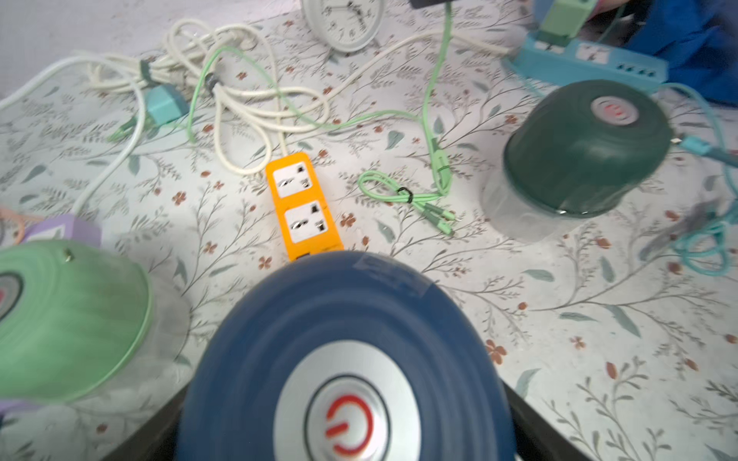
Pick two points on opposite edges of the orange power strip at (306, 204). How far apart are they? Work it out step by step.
True size ≈ 4.7 cm
Endpoints: (276, 214), (325, 199)
Apparent size = √((325 − 276)² + (214 − 199)²) = 51 px
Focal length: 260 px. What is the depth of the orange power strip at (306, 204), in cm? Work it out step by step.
Distance = focal length × true size ÷ apparent size = 260 × 4.7 ÷ 51 = 24.0 cm
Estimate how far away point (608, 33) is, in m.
0.39
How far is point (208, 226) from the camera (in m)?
0.28
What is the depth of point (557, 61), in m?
0.32
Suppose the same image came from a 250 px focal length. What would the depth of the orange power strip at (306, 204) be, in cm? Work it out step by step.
Distance = focal length × true size ÷ apparent size = 250 × 4.7 ÷ 51 = 23.0 cm
